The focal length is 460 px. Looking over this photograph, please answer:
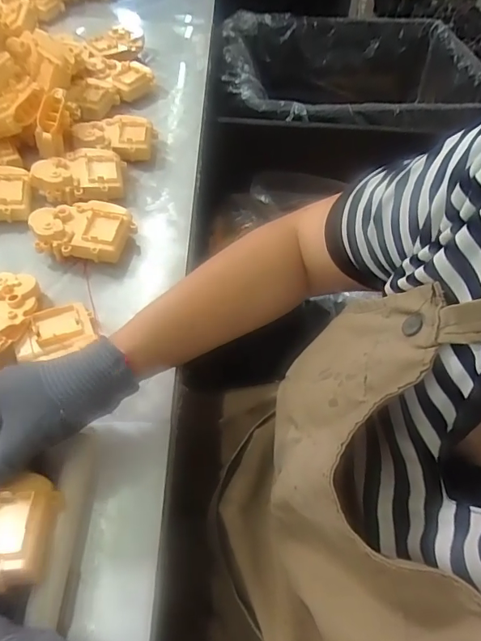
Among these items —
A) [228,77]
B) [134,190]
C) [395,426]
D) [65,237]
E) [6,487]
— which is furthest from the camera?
[228,77]

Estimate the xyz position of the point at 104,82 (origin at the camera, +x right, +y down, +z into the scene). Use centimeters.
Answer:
(-20.1, -35.2, 68.1)

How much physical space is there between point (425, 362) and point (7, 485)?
274mm

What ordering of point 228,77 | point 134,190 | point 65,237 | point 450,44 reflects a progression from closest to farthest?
1. point 65,237
2. point 134,190
3. point 228,77
4. point 450,44

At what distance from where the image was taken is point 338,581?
9.61 inches

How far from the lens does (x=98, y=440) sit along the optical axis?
0.368 m

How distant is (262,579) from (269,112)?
0.792 m

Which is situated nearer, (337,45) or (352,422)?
(352,422)

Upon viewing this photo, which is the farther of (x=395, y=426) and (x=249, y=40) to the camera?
(x=249, y=40)

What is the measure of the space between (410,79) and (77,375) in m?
1.285

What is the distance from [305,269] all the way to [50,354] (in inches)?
9.42

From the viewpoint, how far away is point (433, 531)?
0.229m

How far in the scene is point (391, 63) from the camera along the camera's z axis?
1.238m

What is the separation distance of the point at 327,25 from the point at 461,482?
129.0 cm

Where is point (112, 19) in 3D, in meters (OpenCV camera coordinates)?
(-0.261, -0.617, 0.948)

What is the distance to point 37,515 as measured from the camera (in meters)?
0.291

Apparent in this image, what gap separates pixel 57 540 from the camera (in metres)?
0.307

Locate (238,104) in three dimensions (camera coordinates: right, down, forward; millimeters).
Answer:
(-4, -406, 867)

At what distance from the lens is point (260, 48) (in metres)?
1.175

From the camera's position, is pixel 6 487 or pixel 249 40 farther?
pixel 249 40

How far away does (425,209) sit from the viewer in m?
0.273

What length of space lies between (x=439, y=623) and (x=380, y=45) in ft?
4.497

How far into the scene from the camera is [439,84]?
1122 mm
